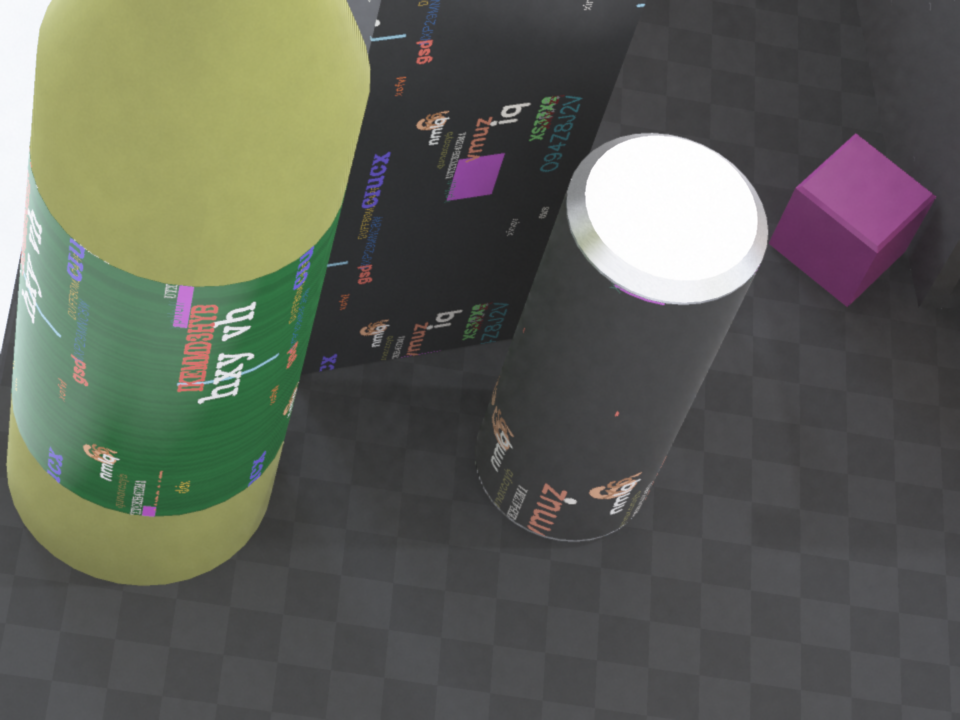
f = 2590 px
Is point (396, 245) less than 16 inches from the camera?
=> No.
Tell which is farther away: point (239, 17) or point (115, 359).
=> Point (115, 359).
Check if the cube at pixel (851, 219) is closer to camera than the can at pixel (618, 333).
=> No.
